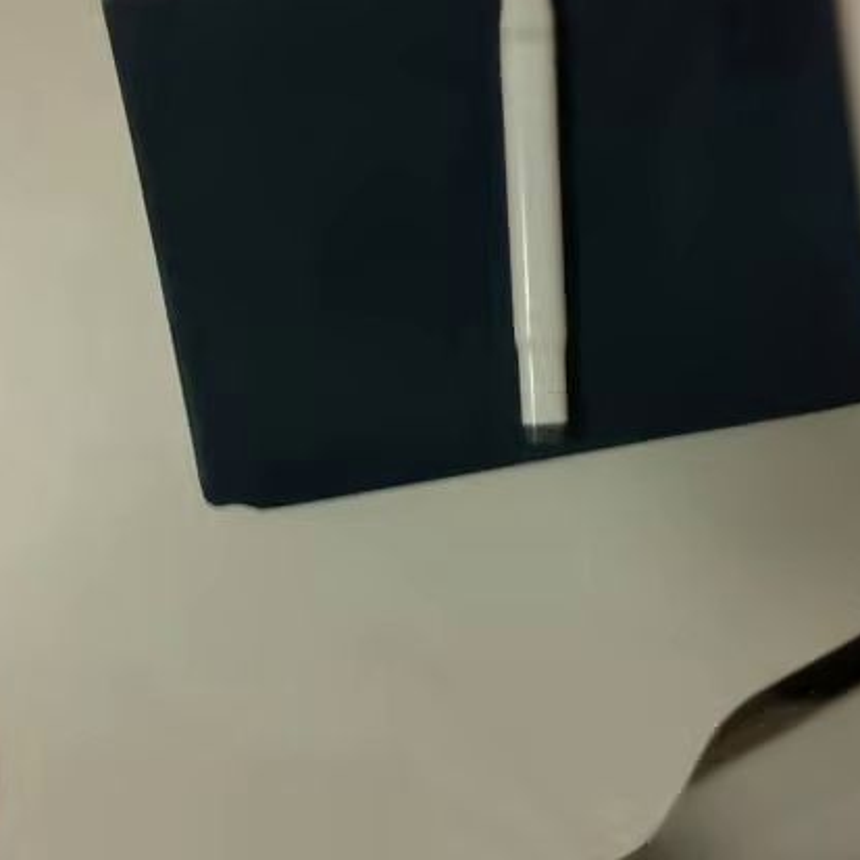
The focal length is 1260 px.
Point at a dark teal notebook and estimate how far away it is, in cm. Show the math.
Position in the image: (315, 119)
Edge pixels: (157, 255), (851, 139)
Span in the image = √((851 − 157)² + (255 − 139)²) = 704 px
Actual span ≈ 21.1 cm
Depth = focal length × actual span / span in the image = 1260 × 21.1 / 704 = 37.8 cm
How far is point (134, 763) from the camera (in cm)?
39.4
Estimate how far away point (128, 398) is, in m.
0.388
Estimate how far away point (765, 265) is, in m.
0.383
